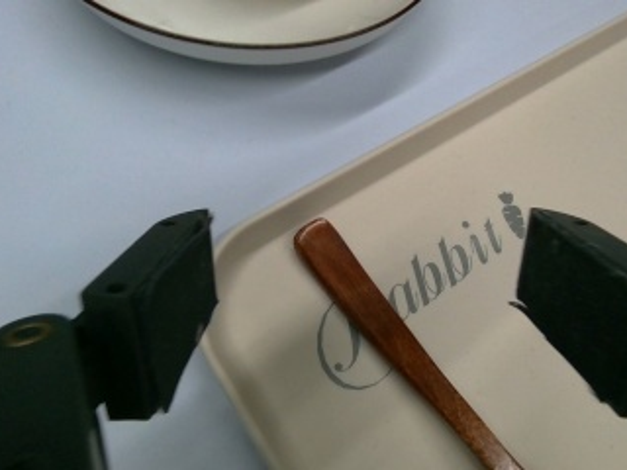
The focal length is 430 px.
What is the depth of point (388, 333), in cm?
14.6
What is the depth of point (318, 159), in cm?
17.2
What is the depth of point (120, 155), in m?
0.160
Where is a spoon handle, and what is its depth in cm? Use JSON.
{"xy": [322, 249], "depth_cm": 15.3}
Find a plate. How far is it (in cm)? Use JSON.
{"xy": [582, 141], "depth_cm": 19.1}
